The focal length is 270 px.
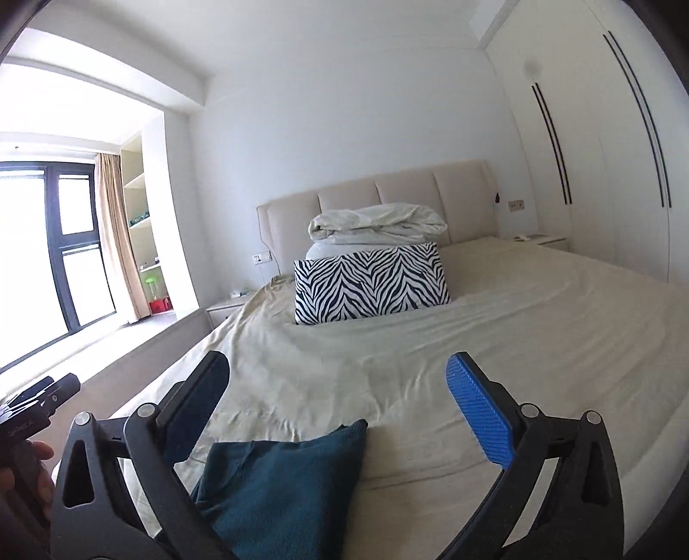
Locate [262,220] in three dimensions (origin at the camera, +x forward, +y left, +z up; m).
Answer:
(2.054, 0.612, 0.490)

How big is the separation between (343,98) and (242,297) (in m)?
1.85

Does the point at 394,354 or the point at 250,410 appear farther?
the point at 394,354

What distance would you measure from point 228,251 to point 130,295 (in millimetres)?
1042

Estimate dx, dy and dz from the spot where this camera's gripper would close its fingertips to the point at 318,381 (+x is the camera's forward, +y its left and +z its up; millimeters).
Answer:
(458, 48, -192)

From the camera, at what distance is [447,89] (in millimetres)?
1678

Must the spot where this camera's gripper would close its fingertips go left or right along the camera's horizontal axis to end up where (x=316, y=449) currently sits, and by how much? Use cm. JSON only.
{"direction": "left", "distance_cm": 3.6}

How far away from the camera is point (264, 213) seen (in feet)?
6.72

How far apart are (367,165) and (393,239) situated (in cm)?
110.5

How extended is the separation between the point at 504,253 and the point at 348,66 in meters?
1.95

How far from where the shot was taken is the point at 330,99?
185.1 centimetres

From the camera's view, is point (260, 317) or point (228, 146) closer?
point (260, 317)

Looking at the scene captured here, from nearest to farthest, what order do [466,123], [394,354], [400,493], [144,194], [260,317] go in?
[400,493]
[394,354]
[260,317]
[466,123]
[144,194]

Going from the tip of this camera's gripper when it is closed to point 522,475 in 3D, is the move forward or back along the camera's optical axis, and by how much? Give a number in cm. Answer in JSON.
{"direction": "back", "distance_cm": 8.9}

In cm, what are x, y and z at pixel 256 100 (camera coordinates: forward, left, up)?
(192.8, 74.1, 163.1)

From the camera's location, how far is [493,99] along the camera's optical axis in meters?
1.62

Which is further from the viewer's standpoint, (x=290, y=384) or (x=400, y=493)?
(x=290, y=384)

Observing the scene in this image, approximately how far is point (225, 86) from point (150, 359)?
8.085 feet

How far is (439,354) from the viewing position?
0.57 metres

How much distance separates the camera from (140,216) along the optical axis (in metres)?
2.04

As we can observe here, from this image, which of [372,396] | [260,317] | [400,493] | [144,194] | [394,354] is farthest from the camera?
[144,194]

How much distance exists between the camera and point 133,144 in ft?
6.15

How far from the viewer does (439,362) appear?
1.762 feet

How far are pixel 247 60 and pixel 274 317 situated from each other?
8.200 ft

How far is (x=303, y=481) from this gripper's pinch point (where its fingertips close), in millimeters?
294

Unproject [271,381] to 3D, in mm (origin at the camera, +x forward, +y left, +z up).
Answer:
(618, 167, -248)

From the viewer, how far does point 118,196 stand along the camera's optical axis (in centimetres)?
183.8
